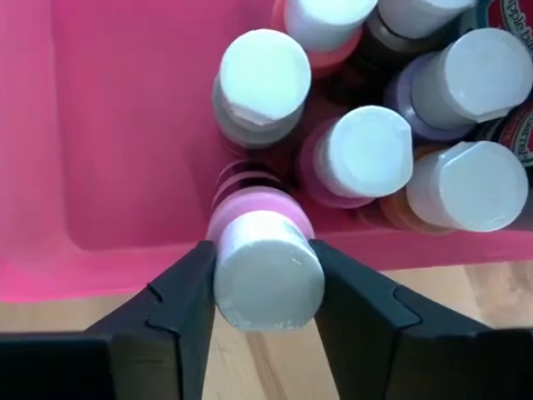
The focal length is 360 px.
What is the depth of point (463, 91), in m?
0.106
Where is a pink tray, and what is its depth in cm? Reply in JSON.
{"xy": [92, 156], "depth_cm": 20.4}
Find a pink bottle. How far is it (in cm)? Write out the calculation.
Pixel: (355, 161)
Edge pixels: (339, 119), (374, 199)
Size in the image = sqrt((374 - 339)^2 + (199 - 119)^2) = 87 px
Actual size: about 2.5 cm
Depth = focal length * actual size / size in the image = 360 * 2.5 / 87 = 10.3 cm
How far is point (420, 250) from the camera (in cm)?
16.1
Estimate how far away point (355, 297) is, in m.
0.073
